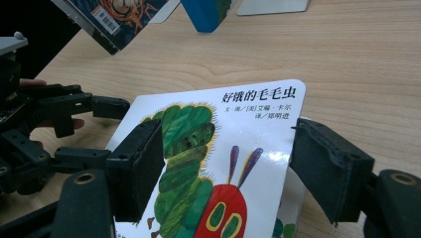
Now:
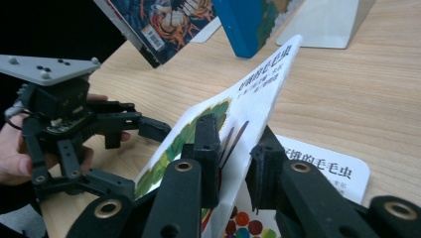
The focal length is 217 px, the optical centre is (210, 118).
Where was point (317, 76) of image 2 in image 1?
[280, 41]
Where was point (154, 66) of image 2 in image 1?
[112, 53]
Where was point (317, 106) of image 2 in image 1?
[283, 69]
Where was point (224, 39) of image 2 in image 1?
[184, 16]
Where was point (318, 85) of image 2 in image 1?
[282, 49]
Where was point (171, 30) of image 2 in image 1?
[125, 11]
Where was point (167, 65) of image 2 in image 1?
[125, 50]
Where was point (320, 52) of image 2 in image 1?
[281, 17]
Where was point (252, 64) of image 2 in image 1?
[215, 38]
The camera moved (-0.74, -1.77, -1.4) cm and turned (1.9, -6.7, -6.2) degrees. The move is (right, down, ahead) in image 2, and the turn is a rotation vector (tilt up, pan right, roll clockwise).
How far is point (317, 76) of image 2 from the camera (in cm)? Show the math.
Same point in image 1: (280, 41)
Lens distortion: small
With the camera's turn undone = (280, 41) rotated by (-1.9, 6.7, 6.2) degrees = (316, 55)
Parallax in y = 55 - 76 = -21 px
Pixels from centre = 55 - 118 = -63 px
Depth = (focal length * move down - pixels from centre * move ahead) / parallax = (217 * (-1.77) - (-63) * (-1.4)) / (-21) = (-384.09 - 88.2) / (-21) = -472.29 / (-21) = 22.5 cm
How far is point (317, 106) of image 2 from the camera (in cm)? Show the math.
Same point in image 1: (283, 69)
Lens distortion: small
With the camera's turn undone = (283, 69) rotated by (-1.9, 6.7, 6.2) degrees = (317, 84)
Parallax in y = 84 - 106 = -22 px
Pixels from centre = 84 - 118 = -34 px
Depth = (focal length * move down - pixels from centre * move ahead) / parallax = (217 * (-1.77) - (-34) * (-1.4)) / (-22) = (-384.09 - 47.6) / (-22) = -431.69 / (-22) = 19.6 cm
